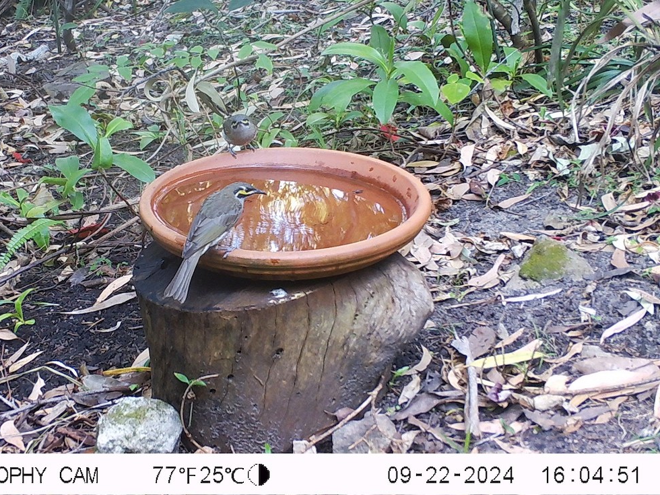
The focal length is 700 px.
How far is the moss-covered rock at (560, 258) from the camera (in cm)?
353.7
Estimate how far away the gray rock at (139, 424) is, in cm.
276.6
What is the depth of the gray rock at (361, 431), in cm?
275.8
